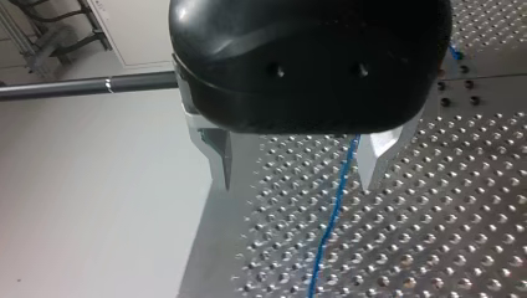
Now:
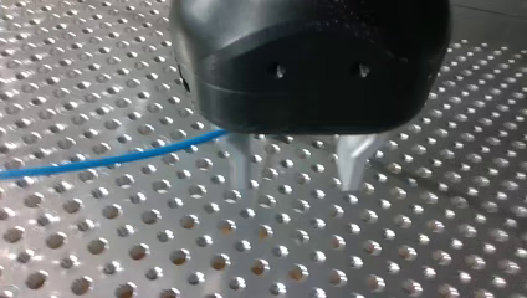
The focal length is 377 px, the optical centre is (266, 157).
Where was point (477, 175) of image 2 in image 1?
out of view
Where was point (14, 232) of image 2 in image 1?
out of view
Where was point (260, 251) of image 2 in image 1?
out of view
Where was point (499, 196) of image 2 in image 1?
out of view
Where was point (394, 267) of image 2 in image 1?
out of view
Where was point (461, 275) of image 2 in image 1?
out of view
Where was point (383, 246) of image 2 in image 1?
out of view
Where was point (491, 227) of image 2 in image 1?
out of view
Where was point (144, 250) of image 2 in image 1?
out of view
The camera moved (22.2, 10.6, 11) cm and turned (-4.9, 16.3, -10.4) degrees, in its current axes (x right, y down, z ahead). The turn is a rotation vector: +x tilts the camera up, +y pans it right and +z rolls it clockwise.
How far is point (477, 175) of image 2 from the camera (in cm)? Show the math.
In image 1: out of view, so can't triangulate
Depth by eye ≈ 25.1 cm
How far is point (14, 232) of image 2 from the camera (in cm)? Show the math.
In image 1: out of view, so can't triangulate
Depth by eye ≈ 18.3 cm
